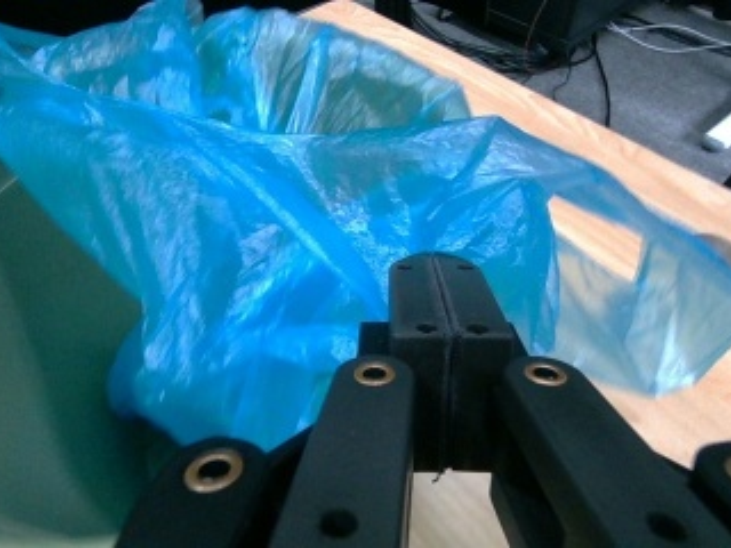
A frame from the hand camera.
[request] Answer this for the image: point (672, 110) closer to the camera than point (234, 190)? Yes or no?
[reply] no
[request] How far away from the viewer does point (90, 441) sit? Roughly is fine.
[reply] Maybe 24 cm.
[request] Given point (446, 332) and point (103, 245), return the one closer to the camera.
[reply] It's point (446, 332).
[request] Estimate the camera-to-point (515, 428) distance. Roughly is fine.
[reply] About 7 cm from the camera.
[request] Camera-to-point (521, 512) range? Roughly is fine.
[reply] Around 7 cm.
